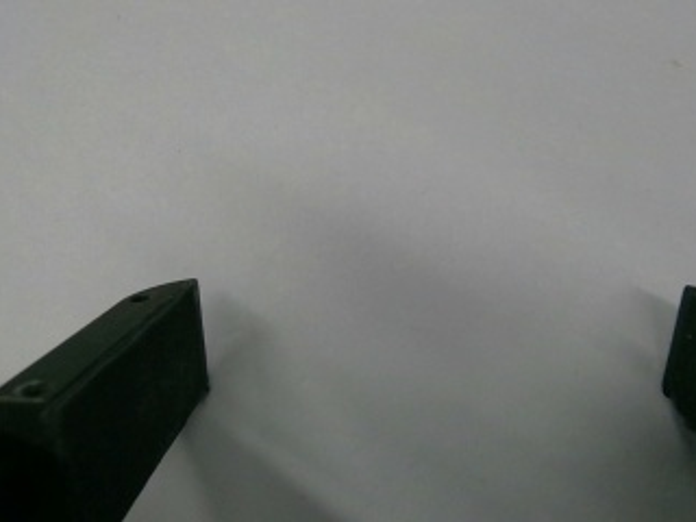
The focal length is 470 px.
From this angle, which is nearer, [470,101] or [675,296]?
[675,296]

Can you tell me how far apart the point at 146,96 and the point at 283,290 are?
0.240 feet

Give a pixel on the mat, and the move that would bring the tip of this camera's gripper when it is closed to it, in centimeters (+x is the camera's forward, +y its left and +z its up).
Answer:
(438, 294), offset (-0.8, -0.2, -0.1)

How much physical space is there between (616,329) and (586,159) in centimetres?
4.5

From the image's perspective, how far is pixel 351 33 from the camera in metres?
0.143

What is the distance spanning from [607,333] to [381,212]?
57 mm

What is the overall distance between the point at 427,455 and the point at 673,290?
0.216ft

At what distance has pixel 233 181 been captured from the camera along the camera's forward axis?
12.1 cm

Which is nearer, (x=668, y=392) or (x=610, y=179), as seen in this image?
(x=668, y=392)

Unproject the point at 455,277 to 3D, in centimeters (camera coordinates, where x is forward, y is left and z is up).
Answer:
(10.5, -2.4, -0.4)

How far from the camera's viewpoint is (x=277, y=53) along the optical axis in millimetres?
141

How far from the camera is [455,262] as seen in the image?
107mm

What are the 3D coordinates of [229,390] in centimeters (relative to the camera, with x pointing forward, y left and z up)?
(9.9, 2.4, -2.6)

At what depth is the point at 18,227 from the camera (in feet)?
0.393

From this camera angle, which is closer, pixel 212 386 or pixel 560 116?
pixel 212 386

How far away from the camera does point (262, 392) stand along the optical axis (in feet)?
0.320

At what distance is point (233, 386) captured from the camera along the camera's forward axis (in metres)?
0.099

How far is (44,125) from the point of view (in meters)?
0.134
